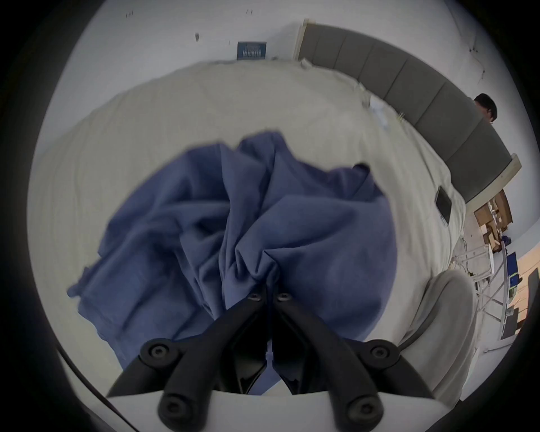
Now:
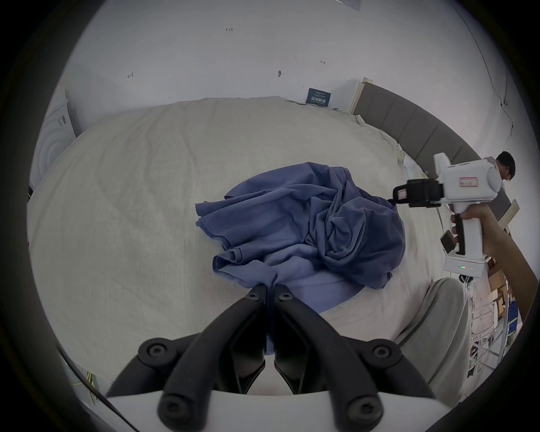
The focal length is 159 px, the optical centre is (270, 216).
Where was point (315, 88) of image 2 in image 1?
[246, 40]
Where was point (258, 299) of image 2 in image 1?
on the gripper
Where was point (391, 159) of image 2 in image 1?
[353, 102]
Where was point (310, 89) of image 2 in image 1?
[240, 44]
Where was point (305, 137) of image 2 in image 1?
[217, 100]
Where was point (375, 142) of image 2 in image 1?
[327, 84]
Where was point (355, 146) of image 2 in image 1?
[297, 94]
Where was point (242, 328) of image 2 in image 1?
on the gripper
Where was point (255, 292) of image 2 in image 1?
on the gripper
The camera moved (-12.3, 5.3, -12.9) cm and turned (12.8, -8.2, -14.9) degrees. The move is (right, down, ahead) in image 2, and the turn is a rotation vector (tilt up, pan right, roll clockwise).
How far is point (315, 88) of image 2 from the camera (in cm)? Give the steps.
Same point in image 1: (246, 40)
Lens distortion: too large to triangulate
Depth by eye ~ 84.4 cm
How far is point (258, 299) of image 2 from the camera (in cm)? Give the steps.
Same point in image 1: it moves with the camera, so can't triangulate
Depth by eye ~ 8.7 cm
